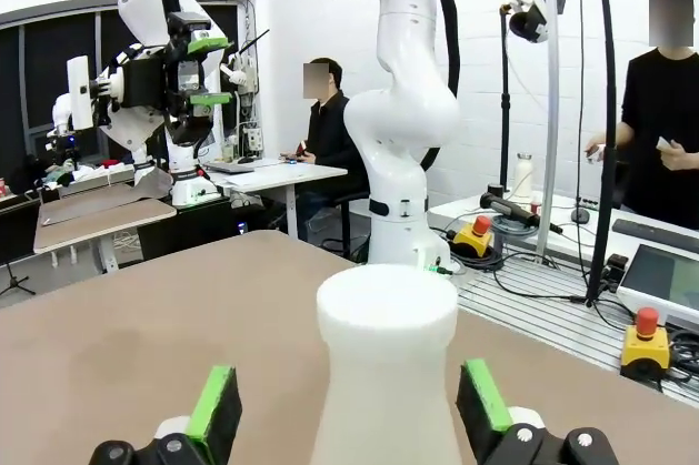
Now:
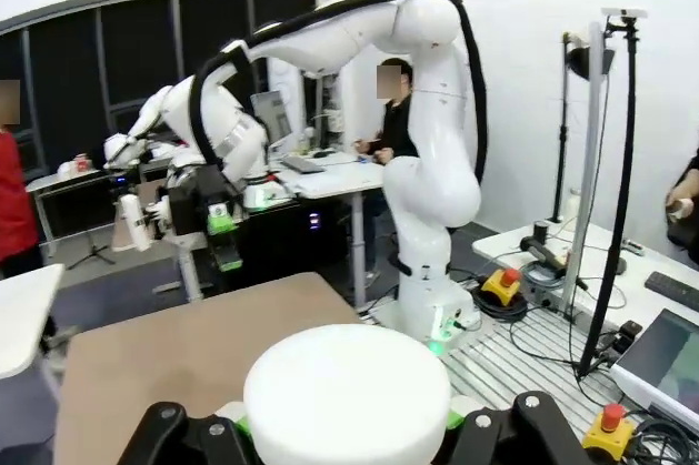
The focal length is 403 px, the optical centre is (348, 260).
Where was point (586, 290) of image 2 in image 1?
[561, 233]
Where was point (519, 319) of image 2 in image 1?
[498, 268]
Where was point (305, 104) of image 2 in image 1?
[223, 123]
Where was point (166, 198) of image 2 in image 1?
[120, 69]
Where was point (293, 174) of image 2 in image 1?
[222, 176]
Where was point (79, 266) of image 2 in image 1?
[0, 299]
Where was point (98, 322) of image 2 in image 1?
hidden
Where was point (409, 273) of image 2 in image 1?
[385, 212]
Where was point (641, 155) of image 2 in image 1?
[572, 136]
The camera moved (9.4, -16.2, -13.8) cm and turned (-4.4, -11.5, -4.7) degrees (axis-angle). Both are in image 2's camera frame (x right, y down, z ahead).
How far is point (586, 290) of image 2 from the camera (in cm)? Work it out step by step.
In image 1: (561, 233)
Lens distortion: too large to triangulate
Estimated depth ≈ 93.6 cm
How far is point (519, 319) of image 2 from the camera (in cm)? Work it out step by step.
In image 1: (498, 268)
Lens distortion: too large to triangulate
Estimated depth ≈ 96.2 cm
